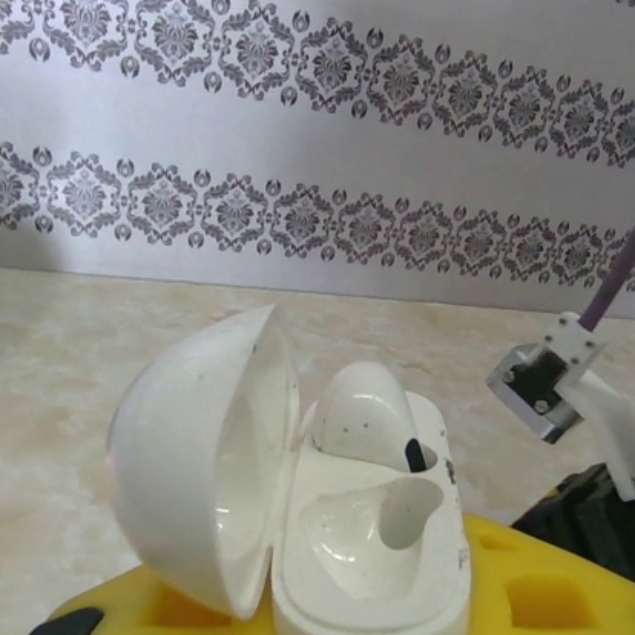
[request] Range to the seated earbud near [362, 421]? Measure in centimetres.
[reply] About 7.8 centimetres
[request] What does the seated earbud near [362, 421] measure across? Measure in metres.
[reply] About 0.013 metres
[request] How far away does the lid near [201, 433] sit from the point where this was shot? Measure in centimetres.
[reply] About 5.7 centimetres
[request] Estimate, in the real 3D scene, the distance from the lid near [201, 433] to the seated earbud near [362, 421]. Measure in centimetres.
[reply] About 2.6 centimetres
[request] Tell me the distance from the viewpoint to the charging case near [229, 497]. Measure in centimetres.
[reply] About 6.0 centimetres
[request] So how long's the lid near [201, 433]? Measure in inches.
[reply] About 1.3 inches
